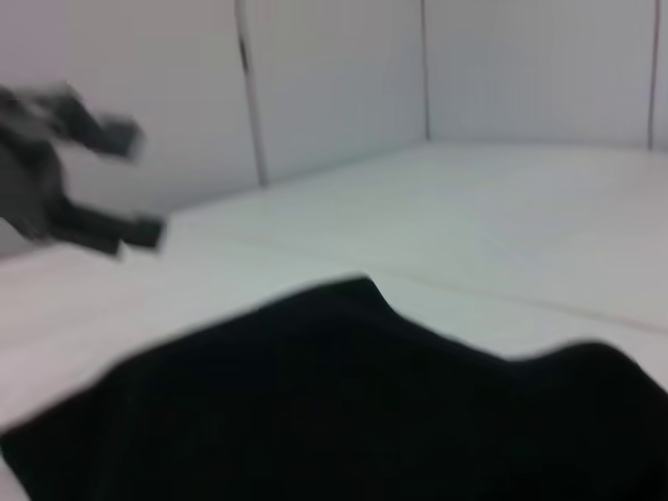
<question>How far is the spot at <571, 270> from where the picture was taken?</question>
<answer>roughly 52.6 cm</answer>
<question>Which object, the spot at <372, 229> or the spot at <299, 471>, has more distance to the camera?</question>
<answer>the spot at <372, 229></answer>
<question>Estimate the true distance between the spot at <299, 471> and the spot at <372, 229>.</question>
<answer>roughly 42.8 cm</answer>
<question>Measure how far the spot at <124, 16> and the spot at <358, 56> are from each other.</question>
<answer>roughly 40.0 cm</answer>
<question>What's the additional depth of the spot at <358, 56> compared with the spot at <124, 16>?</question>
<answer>roughly 25.6 cm</answer>
